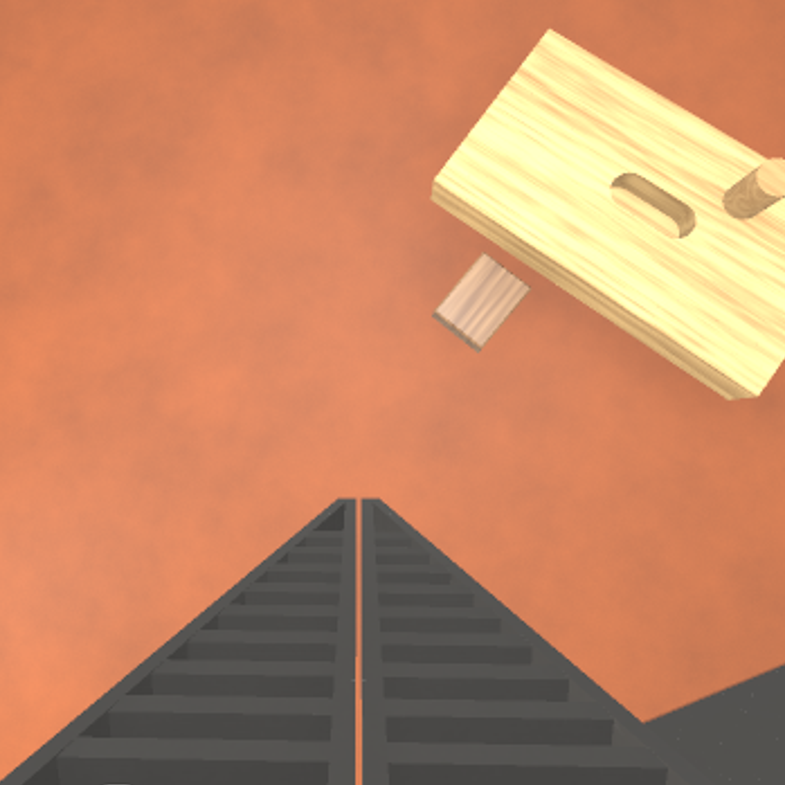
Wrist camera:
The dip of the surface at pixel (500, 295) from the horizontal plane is 0 degrees.
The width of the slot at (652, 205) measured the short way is 2.2 cm.
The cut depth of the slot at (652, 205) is 2.1 cm.
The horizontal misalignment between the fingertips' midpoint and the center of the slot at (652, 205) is 21.0 cm.
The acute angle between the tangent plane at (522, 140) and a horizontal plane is 0 degrees.
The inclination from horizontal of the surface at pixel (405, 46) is 0 degrees.
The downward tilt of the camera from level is 86 degrees.
